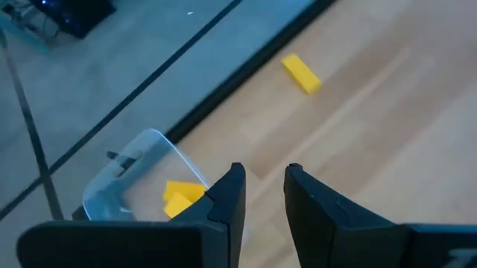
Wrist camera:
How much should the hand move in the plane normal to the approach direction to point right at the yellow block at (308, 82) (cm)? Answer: Right: 9.3 cm, up: 0.8 cm.
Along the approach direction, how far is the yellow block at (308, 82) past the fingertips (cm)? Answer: 27.9 cm.
